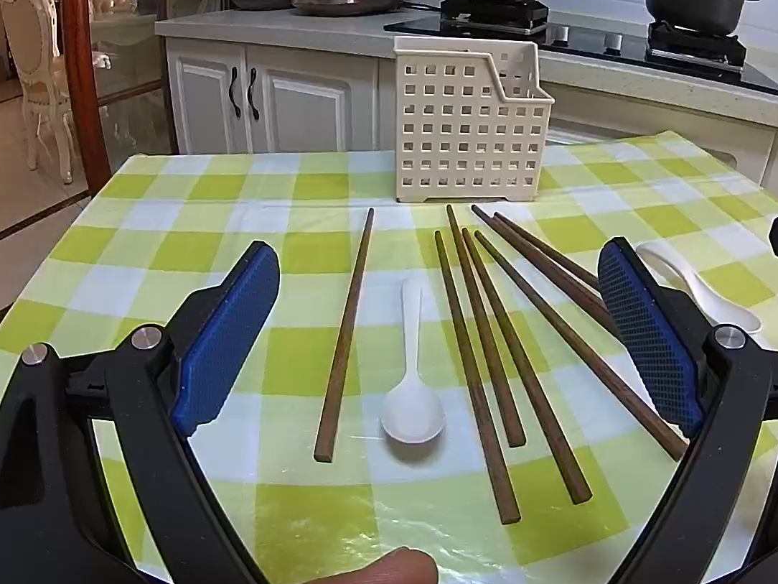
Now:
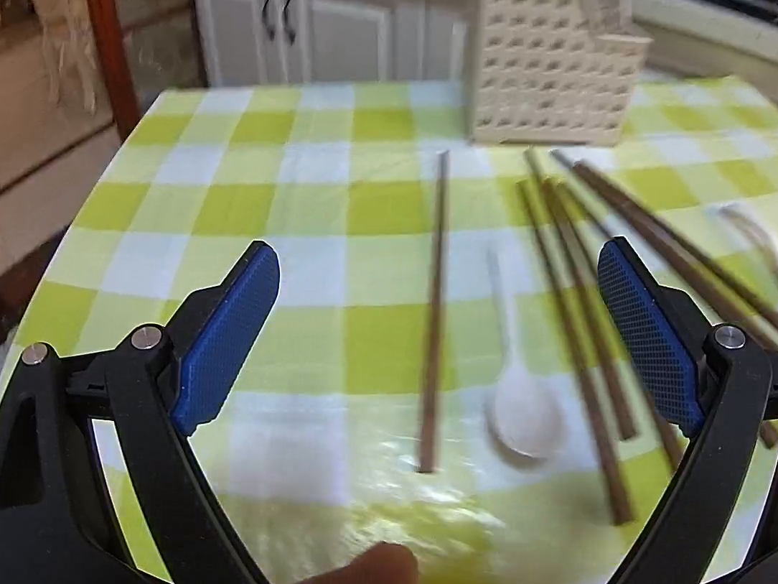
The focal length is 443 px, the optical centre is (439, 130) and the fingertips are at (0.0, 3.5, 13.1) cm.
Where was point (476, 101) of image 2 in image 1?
[399, 164]
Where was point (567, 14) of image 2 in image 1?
[475, 81]
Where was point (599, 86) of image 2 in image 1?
[511, 145]
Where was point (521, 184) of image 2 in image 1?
[437, 234]
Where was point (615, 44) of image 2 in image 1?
[523, 106]
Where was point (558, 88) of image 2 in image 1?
[472, 149]
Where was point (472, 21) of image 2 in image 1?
[396, 92]
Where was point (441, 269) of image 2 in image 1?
[356, 299]
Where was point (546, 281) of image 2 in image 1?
[450, 312]
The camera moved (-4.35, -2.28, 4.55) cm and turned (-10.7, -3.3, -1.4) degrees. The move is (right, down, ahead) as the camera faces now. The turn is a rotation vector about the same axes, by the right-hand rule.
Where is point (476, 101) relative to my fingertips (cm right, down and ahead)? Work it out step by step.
Match in image 1: (399, 164)
Lens distortion: small
Corrected for the turn = (399, 164) rotated by (10.7, 3.3, 1.4) degrees = (425, 80)
Parallax in x = 425 - 476 = -51 px
Pixels from centre = 425 - 439 = -14 px
Depth = (focal length × move right - pixels from centre × move ahead) / parallax = (443 × (-4.35) - (-14) × 4.55) / (-51) = (-1927.05 - (-63.7)) / (-51) = -1863.35 / (-51) = 36.5 cm
Right of the camera = (x - centre x) × depth / focal length = (476 - 439) × 36.5 / 443 = 3.0 cm
Down from the camera = (y - centre y) × depth / focal length = (101 - 130) × 36.5 / 443 = -2.4 cm
From the fingertips = (right, down, depth) - fingertips = (3.0, -2.4, 36.5) - (0.0, 3.5, 13.1) = (3.0, -5.9, 23.4) cm
Would closing now pinch that exact spot? no
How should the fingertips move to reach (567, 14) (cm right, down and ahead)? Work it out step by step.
Match in image 1: (475, 81)
Lens distortion: too large to triangulate
Depth by eye ≈ 31.9 cm
Right of the camera ≈ 9.7 cm
Down from the camera ≈ -8.8 cm
From the fingertips = (right, down, depth) - fingertips = (9.7, -8.8, 31.9) - (0.0, 3.5, 13.1) = (9.7, -12.3, 18.8) cm
Would closing now pinch that exact spot? no
